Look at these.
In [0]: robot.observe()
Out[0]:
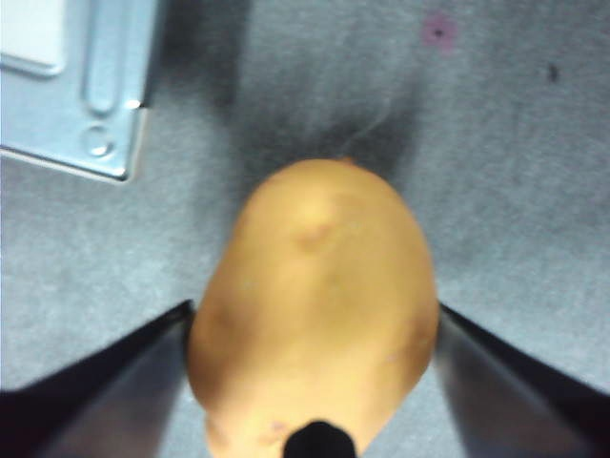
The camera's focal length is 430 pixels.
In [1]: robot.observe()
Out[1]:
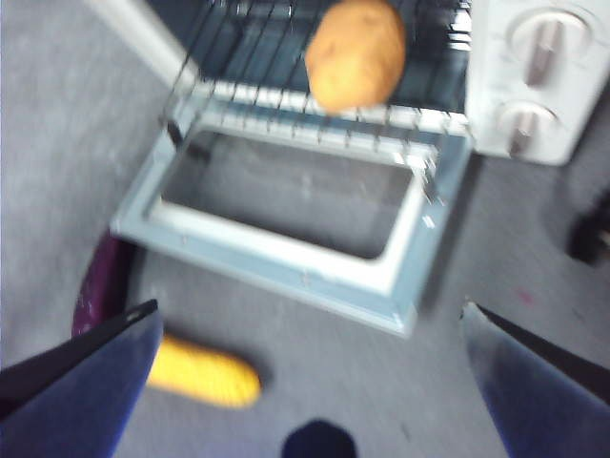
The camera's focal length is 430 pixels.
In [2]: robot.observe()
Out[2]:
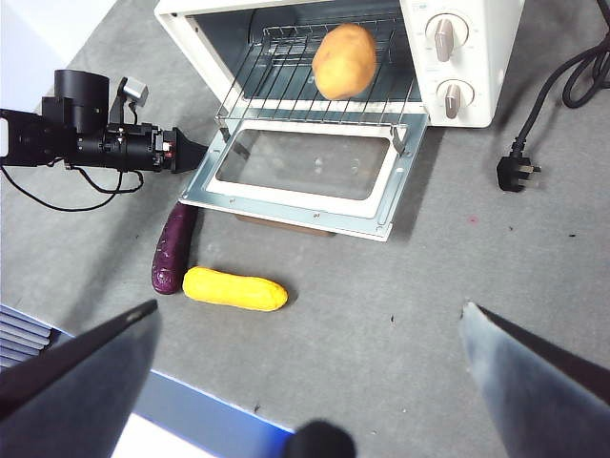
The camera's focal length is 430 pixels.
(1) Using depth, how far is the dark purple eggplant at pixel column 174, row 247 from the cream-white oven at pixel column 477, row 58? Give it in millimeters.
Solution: 400 millimetres.
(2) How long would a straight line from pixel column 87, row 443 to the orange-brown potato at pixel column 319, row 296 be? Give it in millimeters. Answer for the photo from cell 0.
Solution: 52 millimetres.
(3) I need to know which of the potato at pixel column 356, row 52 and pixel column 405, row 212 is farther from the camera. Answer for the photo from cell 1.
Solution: Pixel column 405, row 212.
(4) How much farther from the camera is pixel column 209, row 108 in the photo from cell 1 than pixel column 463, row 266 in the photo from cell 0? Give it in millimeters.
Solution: 302 millimetres.
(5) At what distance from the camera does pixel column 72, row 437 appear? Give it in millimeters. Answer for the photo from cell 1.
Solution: 85 millimetres.
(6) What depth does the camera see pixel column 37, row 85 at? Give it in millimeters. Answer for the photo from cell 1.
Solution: 592 millimetres.
